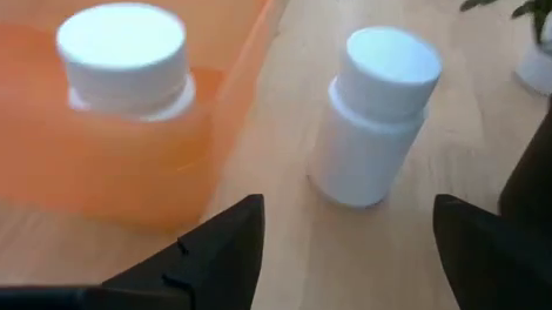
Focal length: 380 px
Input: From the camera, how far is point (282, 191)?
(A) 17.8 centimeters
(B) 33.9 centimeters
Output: A
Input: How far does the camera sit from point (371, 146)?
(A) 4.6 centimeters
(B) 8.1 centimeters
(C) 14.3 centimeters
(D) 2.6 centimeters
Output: C
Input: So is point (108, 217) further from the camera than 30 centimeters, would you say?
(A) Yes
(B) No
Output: B
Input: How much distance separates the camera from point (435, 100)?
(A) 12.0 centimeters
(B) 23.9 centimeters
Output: B
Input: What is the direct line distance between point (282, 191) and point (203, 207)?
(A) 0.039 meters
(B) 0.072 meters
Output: A
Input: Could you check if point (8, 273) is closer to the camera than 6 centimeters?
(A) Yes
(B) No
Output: B
